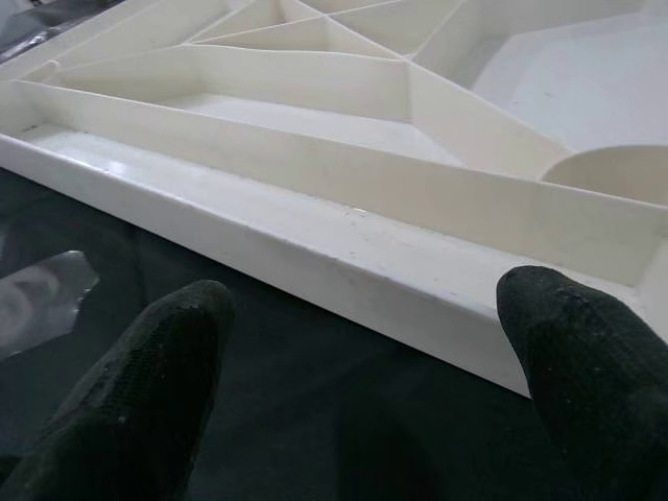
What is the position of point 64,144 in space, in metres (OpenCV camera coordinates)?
(-0.167, -0.064, 0.257)

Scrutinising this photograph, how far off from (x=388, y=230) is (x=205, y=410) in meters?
0.100

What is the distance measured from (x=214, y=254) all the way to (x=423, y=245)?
0.080 meters

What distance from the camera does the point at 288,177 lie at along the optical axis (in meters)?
0.183

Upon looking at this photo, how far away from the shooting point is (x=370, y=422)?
5.03 inches

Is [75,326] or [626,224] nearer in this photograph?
[626,224]

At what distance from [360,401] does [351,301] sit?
0.103 feet

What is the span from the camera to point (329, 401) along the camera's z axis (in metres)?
0.135

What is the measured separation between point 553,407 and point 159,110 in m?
0.216

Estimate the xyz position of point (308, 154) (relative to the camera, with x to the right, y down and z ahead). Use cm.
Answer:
(-1.2, -3.8, 17.1)

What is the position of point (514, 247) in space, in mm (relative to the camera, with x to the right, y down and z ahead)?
(57, -1, 137)

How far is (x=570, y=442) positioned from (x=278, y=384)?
93mm

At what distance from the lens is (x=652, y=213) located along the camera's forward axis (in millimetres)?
108

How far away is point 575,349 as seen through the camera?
70 mm

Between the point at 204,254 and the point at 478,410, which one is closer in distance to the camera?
the point at 478,410

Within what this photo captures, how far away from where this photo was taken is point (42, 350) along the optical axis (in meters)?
0.182

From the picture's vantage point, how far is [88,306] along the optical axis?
18.8cm

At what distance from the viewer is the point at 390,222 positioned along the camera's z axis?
0.162 meters

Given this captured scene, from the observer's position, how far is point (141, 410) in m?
0.061

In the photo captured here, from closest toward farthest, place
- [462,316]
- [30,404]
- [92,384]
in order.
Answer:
[92,384] → [462,316] → [30,404]

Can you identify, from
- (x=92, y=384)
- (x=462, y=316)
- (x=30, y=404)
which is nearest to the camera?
(x=92, y=384)

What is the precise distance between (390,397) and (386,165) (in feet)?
0.255

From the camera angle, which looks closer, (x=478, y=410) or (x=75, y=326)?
(x=478, y=410)
